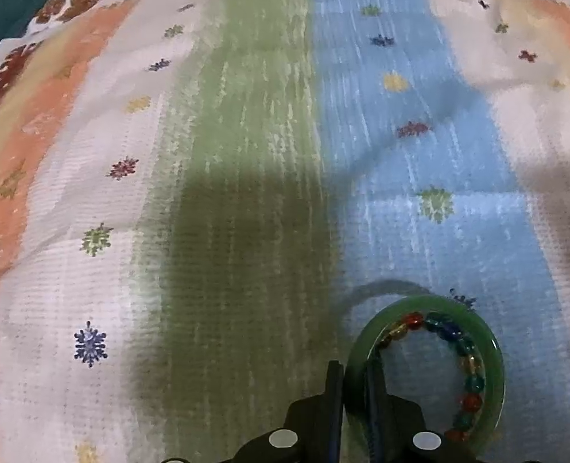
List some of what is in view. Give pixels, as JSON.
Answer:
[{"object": "green bangle", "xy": [495, 368]}]

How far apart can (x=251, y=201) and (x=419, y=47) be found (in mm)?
199

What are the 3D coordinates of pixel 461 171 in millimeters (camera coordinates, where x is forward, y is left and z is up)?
(182, -98, 37)

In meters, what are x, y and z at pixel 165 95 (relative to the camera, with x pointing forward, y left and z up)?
(0.246, 0.094, 0.105)

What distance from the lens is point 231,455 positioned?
12.6 cm

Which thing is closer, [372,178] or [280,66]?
[372,178]

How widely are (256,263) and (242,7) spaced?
11.32 inches

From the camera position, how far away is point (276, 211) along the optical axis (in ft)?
0.606

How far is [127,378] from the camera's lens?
0.479 ft

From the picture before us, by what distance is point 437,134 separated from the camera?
0.197 meters

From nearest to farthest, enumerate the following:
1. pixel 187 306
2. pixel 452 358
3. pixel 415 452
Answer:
1. pixel 415 452
2. pixel 452 358
3. pixel 187 306

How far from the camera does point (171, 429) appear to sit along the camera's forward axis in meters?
0.133

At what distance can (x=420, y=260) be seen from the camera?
6.36 inches

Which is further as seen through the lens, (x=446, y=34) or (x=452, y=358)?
(x=446, y=34)

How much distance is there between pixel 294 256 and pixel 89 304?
114mm

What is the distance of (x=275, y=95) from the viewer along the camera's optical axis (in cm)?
23.0

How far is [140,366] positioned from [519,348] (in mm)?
181

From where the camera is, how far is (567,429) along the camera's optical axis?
0.107m
